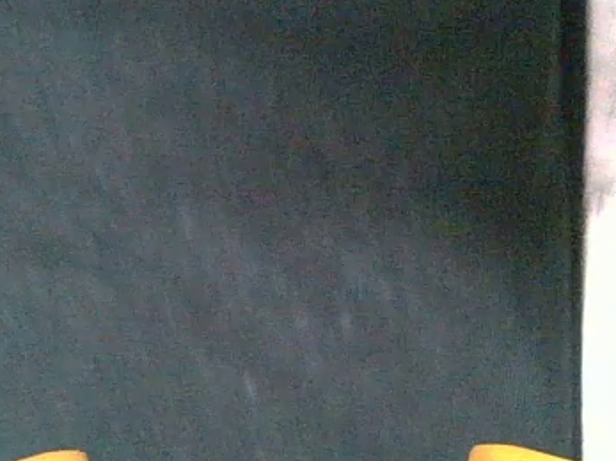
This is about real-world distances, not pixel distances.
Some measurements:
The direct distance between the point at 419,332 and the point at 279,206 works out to 4.4 cm.
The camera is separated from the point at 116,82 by 18.4 cm.
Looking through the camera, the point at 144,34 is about 17.7 cm away.
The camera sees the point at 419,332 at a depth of 16.0 cm.
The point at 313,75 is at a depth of 15.8 cm.
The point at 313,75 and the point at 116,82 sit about 5.9 cm from each other.
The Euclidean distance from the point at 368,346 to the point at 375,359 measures 0.3 cm.
